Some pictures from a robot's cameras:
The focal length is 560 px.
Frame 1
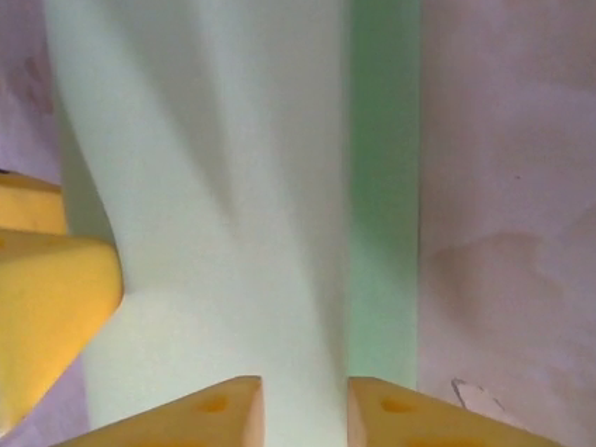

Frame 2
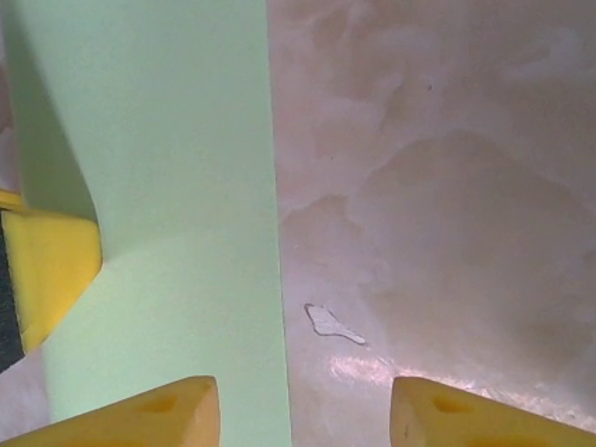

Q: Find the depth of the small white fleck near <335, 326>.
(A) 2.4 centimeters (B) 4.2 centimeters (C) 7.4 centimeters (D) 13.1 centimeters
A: (D)
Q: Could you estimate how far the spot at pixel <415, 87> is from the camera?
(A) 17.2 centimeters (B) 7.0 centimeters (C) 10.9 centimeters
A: (C)
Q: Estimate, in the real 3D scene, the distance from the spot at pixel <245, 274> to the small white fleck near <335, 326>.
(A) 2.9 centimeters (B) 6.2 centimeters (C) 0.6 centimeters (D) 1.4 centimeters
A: (A)
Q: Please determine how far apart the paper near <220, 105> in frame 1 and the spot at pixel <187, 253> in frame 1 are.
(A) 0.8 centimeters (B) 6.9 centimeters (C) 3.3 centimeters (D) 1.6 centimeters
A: (C)
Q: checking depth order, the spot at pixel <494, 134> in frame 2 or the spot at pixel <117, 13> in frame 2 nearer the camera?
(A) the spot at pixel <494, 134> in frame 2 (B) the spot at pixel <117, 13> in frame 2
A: (A)
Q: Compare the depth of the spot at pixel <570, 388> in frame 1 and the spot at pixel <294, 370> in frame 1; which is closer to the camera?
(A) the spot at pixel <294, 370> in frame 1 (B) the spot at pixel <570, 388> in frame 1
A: (B)
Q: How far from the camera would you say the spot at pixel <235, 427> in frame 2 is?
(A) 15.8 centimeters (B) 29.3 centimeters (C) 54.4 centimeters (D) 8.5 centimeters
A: (A)
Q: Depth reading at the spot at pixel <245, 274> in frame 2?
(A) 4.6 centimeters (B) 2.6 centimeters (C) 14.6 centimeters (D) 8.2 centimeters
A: (C)
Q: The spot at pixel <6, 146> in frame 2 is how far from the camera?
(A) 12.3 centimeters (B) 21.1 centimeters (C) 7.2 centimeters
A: (B)
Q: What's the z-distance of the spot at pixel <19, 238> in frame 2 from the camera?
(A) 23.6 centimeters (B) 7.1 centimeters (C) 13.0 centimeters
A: (C)
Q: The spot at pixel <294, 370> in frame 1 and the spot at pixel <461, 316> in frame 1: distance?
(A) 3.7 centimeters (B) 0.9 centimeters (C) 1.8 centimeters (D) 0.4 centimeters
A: (A)
